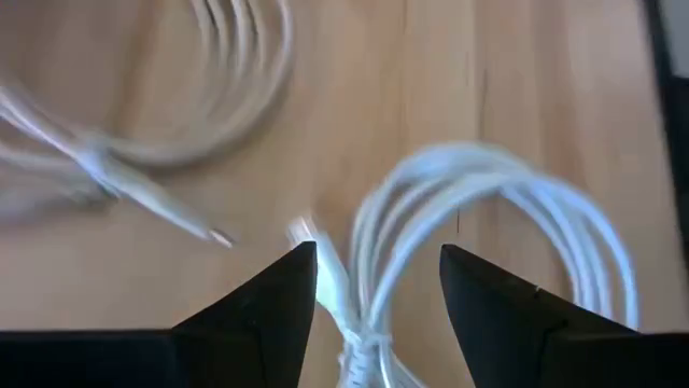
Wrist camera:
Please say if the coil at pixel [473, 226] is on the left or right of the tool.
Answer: right
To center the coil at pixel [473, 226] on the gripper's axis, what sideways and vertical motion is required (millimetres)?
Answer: right by 55, down by 22
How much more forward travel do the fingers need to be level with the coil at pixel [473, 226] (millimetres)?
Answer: 70
